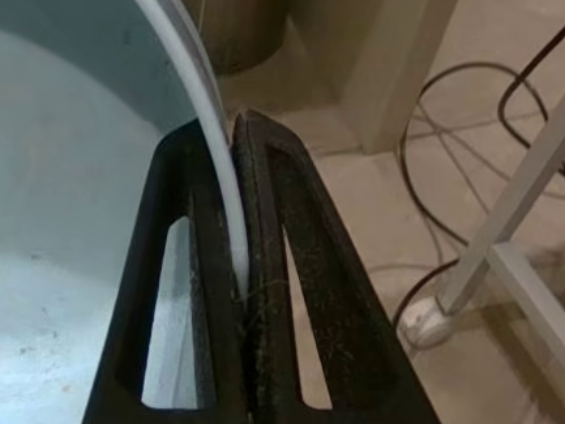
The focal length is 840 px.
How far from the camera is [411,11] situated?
0.885 m

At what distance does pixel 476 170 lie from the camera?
1.050m

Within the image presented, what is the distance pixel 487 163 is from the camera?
105.9 centimetres

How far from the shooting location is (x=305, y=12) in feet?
3.596

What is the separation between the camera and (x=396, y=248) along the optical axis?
959 millimetres

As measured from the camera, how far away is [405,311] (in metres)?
0.903

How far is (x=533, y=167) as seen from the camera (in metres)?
0.699
